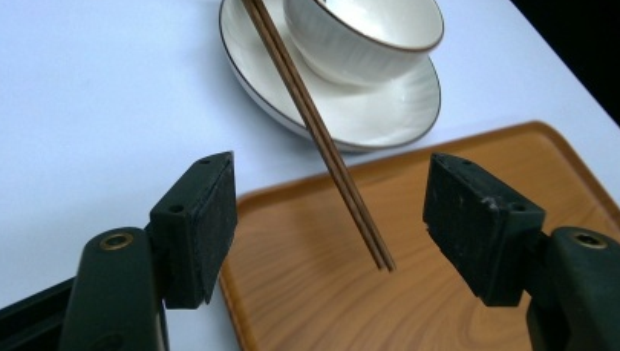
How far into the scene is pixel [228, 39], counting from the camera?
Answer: 22.1 cm
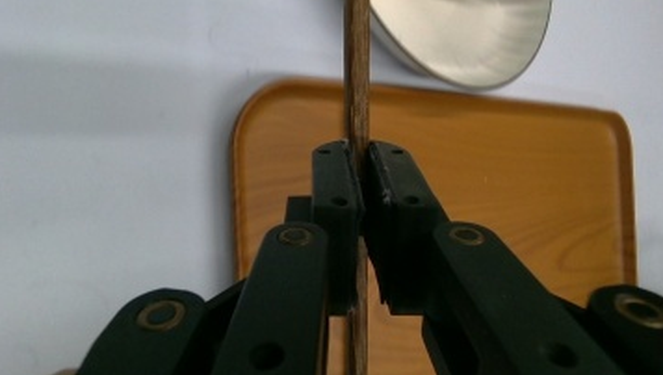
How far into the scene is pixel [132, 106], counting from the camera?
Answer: 15.9 cm
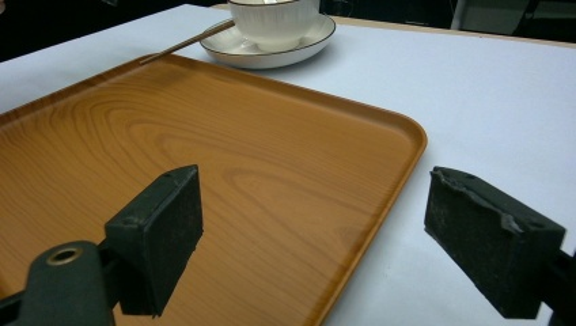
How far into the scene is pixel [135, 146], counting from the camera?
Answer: 26.0 cm
